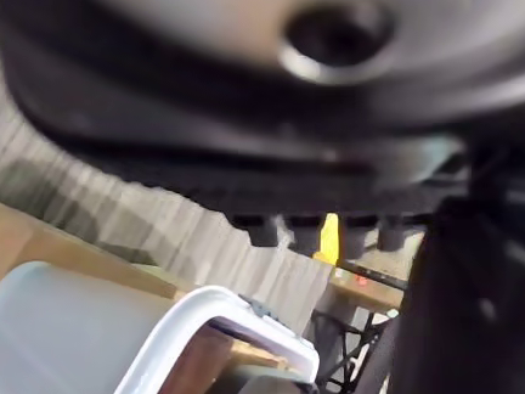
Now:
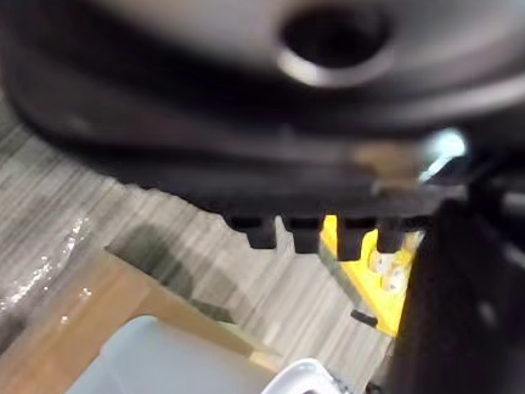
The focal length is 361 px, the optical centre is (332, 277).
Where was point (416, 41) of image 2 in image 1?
moved
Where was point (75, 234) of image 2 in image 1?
out of view
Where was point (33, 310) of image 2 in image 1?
out of view
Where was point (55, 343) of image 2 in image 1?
out of view
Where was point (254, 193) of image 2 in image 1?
on the gripper
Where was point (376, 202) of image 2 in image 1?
on the gripper
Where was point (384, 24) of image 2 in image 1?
on the gripper
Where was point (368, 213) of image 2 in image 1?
on the gripper
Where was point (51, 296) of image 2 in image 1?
out of view
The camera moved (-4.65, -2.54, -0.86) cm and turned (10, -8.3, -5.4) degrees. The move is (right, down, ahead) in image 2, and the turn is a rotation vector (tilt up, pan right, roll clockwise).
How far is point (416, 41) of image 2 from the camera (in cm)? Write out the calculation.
Match in image 1: it moved, so can't triangulate
Estimated depth ≈ 4.0 cm
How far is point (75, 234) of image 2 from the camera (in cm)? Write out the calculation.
Match in image 1: out of view, so can't triangulate
Estimated depth ≈ 62.9 cm
